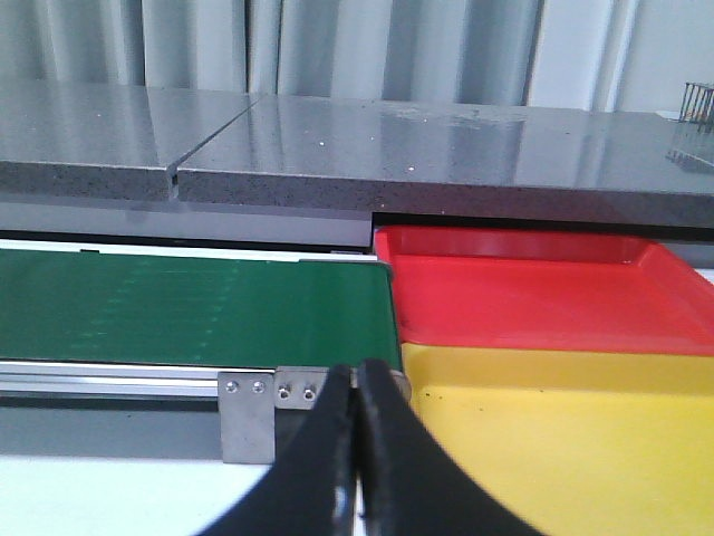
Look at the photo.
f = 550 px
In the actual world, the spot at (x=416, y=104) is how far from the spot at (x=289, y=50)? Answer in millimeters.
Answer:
I'd say 288 mm.
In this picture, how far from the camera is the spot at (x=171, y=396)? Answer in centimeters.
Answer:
The camera is 33.1 cm from the spot at (x=171, y=396).
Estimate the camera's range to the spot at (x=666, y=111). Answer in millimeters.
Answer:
Estimated at 1149 mm.
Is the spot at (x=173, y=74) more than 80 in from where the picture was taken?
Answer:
no
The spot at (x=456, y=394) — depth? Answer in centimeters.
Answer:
That's 41.1 cm.
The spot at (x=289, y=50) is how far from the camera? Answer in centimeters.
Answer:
That's 114.4 cm.
